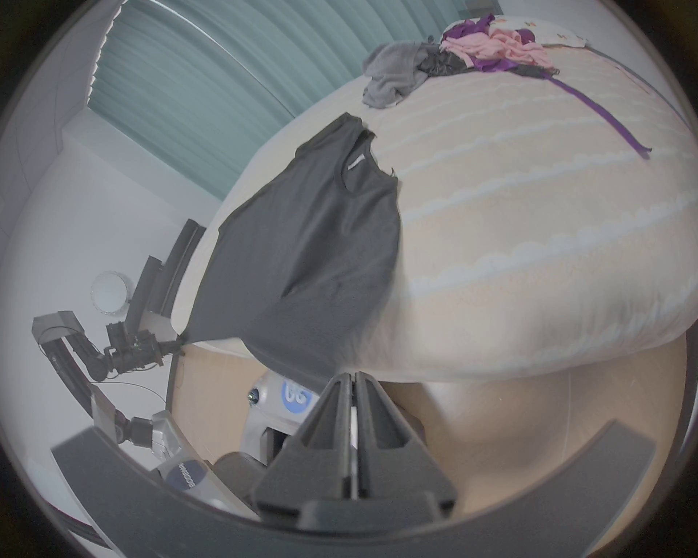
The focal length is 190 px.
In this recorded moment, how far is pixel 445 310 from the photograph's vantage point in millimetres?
127

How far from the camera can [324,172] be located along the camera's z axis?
0.994ft

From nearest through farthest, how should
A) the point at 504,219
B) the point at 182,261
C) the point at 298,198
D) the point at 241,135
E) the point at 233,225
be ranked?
the point at 504,219 < the point at 298,198 < the point at 233,225 < the point at 241,135 < the point at 182,261

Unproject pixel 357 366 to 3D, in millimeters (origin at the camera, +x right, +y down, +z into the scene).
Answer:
(7, 76, 154)

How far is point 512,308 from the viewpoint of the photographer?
0.334 ft

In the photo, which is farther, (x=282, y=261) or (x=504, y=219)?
(x=282, y=261)

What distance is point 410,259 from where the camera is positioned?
15.7 cm

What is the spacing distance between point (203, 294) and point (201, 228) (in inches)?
86.99

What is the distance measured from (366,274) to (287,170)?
1.418 ft

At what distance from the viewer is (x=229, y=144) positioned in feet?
4.89

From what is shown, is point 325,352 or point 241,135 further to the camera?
point 241,135

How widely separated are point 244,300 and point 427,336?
0.882 ft

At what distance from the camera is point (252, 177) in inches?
28.63

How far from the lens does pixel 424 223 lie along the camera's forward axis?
16.3cm

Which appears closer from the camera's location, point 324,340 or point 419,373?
point 419,373

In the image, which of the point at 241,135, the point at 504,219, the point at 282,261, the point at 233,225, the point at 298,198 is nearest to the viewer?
the point at 504,219

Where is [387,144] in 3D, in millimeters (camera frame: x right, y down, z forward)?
(59, -209, 254)

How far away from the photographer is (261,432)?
360mm

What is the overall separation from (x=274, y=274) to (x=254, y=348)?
3.95 inches

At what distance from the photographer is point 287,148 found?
612 mm

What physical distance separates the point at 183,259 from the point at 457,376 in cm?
261.9

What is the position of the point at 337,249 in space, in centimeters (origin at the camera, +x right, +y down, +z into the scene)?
(-1.3, -3.1, 20.4)
